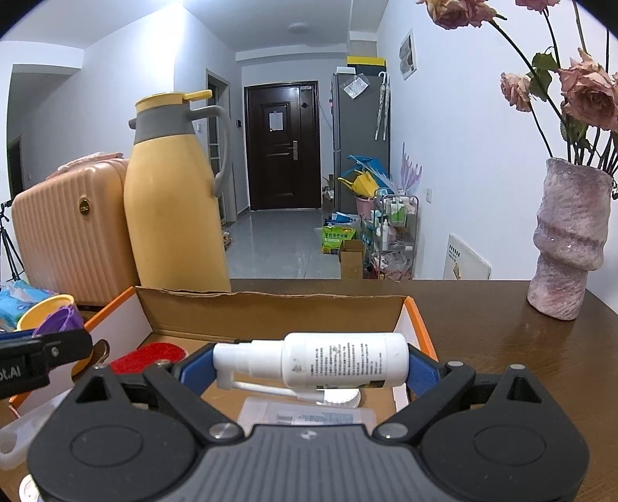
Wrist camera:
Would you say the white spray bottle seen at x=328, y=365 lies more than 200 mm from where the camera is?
no
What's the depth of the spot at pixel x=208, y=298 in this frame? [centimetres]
30.7 cm
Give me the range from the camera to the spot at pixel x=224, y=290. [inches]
16.4 in
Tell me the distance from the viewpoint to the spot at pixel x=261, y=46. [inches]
124.6 in
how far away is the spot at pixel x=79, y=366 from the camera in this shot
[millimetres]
215 mm
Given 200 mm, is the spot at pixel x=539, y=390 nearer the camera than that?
yes
